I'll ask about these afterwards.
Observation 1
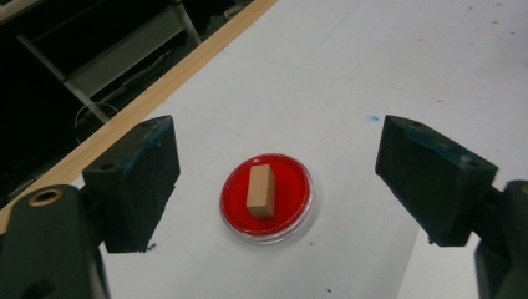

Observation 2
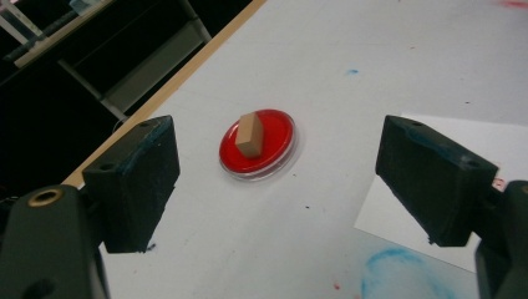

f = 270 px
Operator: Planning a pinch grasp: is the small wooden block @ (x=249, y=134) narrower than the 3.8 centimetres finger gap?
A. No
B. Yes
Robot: B
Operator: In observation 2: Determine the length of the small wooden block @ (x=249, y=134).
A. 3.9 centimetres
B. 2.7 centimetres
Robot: A
